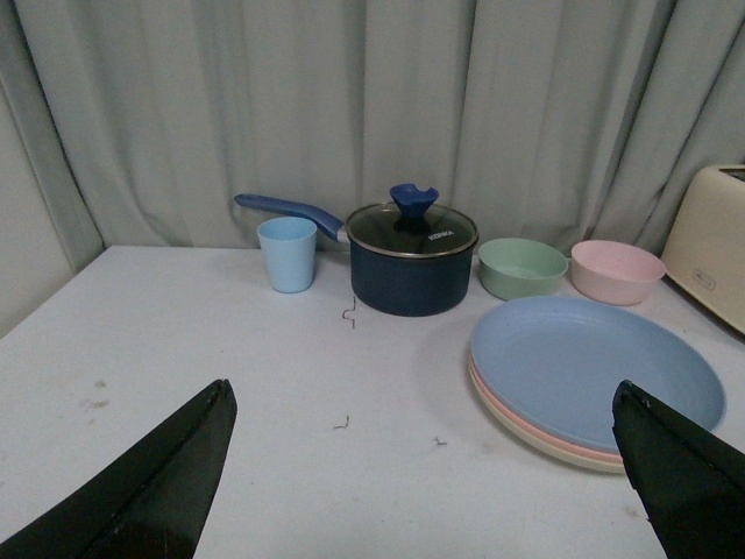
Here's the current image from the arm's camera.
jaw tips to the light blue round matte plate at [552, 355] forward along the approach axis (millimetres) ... 321
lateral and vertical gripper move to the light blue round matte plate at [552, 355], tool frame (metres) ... right by 0.19; down by 0.25
